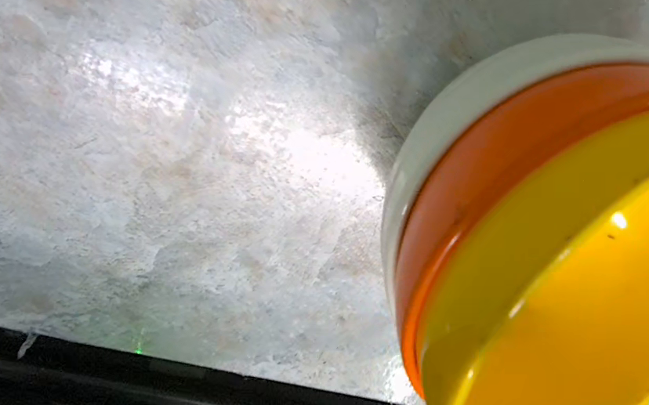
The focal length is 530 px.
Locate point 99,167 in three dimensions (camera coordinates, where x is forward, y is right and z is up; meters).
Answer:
(0.196, -0.071, 0.012)

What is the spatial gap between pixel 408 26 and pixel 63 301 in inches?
6.16

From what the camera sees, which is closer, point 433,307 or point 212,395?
point 433,307

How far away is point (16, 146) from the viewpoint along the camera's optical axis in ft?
0.627

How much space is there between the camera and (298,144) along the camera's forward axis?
0.194 m

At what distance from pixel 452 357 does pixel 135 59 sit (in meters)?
0.130

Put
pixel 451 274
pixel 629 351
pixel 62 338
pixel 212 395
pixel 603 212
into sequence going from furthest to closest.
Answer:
pixel 212 395
pixel 62 338
pixel 629 351
pixel 451 274
pixel 603 212

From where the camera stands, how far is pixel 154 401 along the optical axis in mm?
249

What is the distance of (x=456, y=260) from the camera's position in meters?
0.111

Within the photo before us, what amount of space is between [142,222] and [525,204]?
0.482 feet

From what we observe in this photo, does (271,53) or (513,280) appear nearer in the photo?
(513,280)

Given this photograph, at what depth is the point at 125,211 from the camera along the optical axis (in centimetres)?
20.5

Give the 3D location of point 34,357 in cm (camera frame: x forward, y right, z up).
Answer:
(23.6, -10.5, -5.3)

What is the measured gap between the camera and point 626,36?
0.577 feet

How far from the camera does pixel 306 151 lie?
19.6 cm

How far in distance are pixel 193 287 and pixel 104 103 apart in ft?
0.240

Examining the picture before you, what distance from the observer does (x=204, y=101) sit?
0.185 m

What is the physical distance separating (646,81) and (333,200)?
125 millimetres

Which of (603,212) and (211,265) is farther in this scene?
(211,265)

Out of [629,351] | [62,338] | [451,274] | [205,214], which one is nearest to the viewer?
[451,274]

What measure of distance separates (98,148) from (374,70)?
0.305ft

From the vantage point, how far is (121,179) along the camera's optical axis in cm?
19.9

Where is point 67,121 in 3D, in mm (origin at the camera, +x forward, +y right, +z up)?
(187, -77, 25)
